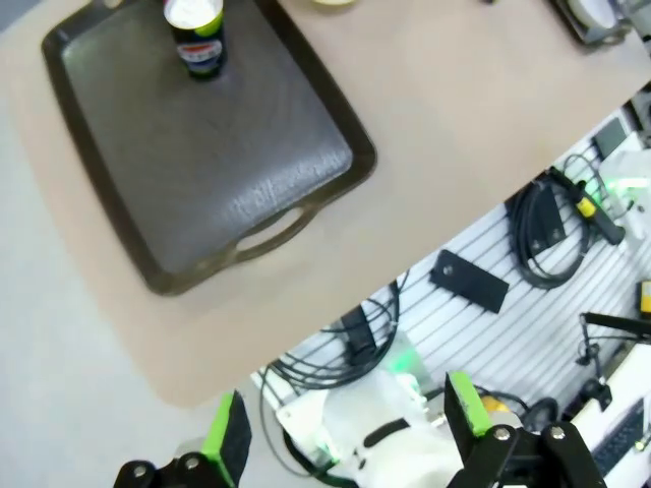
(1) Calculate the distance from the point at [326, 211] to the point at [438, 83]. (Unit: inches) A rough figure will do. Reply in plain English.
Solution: The point at [438, 83] lies at a distance from the point at [326, 211] of about 10 in.
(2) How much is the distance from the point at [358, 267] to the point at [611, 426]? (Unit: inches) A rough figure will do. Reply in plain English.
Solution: Taking depth into account, the point at [358, 267] and the point at [611, 426] are 30 in apart.
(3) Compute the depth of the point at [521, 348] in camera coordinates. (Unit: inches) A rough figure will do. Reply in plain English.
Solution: The image puts the point at [521, 348] at a depth of 25 in.
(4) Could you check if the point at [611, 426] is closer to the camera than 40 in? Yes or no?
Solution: yes
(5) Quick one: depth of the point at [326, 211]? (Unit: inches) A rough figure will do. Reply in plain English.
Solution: In camera coordinates, the point at [326, 211] has a depth of 16 in.
